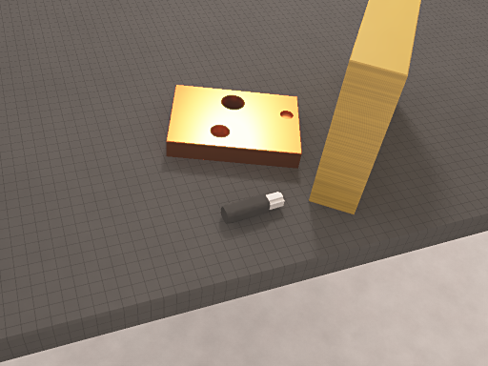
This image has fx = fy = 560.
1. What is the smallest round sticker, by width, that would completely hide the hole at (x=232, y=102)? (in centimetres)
2.4 cm
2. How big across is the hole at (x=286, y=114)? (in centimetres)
1.4 cm
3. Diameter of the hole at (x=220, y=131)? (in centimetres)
1.9 cm
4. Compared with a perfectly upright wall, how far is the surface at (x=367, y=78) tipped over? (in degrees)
0°
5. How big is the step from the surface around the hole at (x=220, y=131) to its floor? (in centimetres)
1.0 cm
